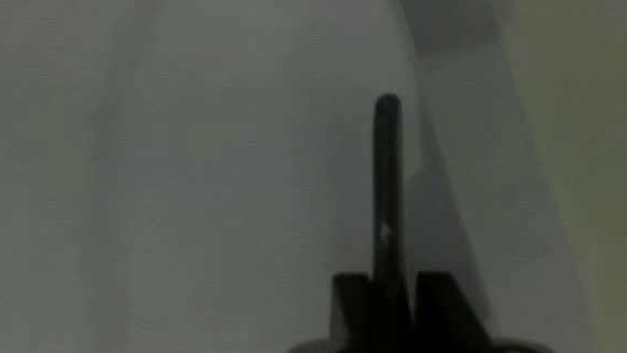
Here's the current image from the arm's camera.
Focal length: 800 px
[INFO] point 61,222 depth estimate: 21 cm
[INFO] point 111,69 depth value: 21 cm
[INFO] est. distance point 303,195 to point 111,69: 6 cm
